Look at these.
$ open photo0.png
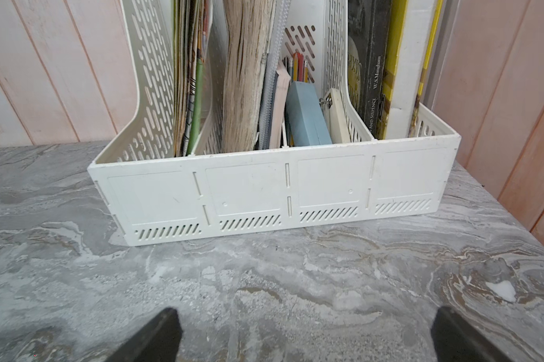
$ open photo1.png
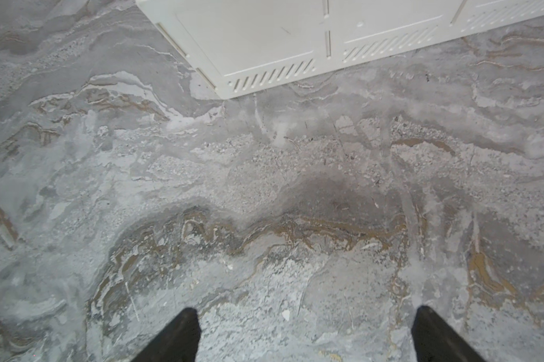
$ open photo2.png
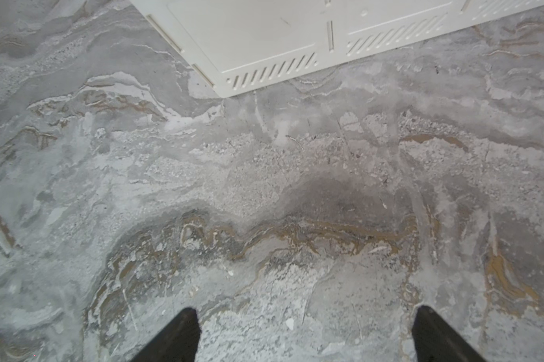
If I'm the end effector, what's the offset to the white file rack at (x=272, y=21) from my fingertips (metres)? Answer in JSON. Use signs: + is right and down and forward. {"right_m": -0.020, "down_m": -0.092, "forward_m": 0.091}
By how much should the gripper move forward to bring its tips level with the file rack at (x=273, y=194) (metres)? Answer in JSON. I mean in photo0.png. {"result_m": 0.149}
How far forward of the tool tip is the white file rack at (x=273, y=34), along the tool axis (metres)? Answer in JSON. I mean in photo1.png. {"result_m": 0.101}
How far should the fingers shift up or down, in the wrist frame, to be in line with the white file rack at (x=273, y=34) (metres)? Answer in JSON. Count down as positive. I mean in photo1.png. {"down_m": -0.086}
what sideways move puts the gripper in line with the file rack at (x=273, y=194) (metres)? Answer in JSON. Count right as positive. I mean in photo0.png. {"right_m": -0.035}
